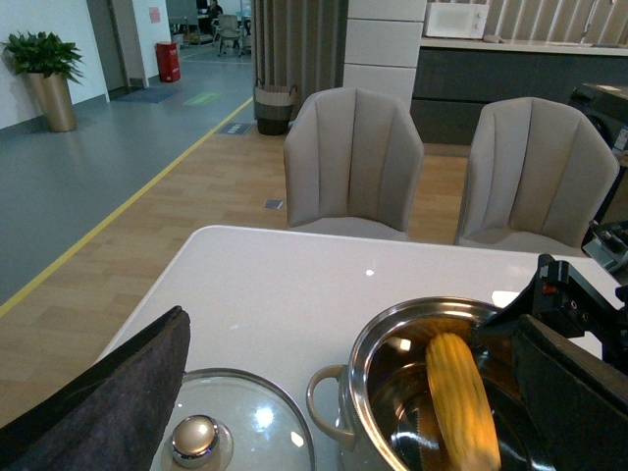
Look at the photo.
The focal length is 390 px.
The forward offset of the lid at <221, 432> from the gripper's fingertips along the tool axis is 17.5 centimeters.
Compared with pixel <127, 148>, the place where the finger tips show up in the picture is lower.
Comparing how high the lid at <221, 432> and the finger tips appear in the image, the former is lower.
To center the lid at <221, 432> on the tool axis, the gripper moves 10.4 centimeters left and 30.8 centimeters down.
